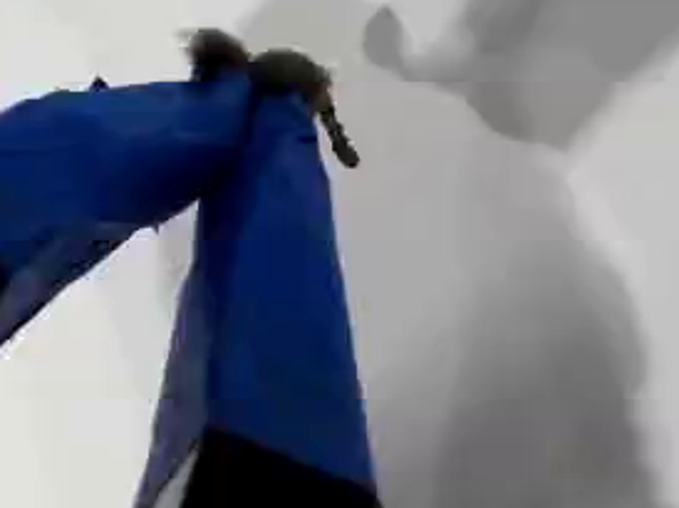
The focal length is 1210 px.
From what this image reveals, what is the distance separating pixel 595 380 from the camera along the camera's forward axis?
18.4cm

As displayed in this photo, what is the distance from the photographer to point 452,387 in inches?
7.67

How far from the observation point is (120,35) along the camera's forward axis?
207 mm

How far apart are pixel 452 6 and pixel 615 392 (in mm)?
61

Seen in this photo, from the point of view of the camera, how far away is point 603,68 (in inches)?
6.76

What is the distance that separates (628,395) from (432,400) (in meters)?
0.031

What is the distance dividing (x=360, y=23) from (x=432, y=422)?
0.064 m

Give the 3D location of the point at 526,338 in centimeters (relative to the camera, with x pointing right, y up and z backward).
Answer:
(2.8, -1.2, -18.7)

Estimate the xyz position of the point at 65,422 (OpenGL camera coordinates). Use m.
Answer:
(-0.053, -0.032, -0.233)

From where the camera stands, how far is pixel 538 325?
186 mm

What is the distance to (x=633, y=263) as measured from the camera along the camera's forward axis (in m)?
0.177

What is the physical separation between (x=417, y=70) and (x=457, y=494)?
0.067 m

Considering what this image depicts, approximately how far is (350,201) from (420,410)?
0.035 m

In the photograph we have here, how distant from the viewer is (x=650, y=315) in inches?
7.00

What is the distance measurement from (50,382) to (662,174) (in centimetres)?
12.2

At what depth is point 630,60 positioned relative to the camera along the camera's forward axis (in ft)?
0.558

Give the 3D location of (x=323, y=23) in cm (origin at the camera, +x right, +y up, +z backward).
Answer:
(-0.2, 3.6, -18.9)

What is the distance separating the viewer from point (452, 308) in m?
0.192
